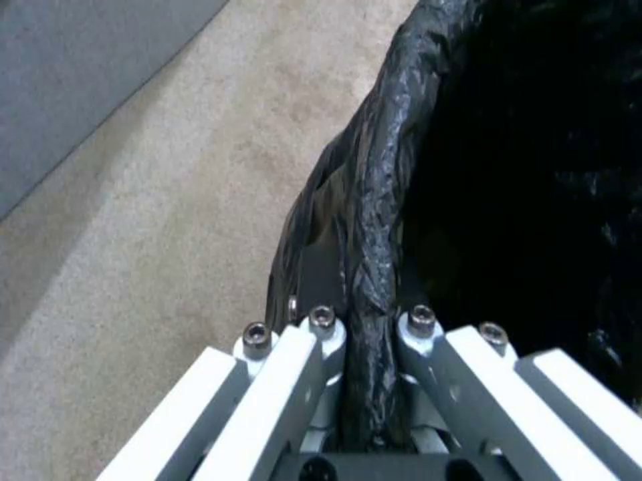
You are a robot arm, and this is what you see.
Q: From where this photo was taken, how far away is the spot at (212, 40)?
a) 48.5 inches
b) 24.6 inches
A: b
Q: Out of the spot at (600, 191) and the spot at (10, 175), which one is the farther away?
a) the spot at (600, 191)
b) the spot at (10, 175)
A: b
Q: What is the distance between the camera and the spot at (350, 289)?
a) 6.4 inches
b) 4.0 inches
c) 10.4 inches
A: b
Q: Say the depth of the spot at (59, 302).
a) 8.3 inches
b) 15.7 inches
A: b
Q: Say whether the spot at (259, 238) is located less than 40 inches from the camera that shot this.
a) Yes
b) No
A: a
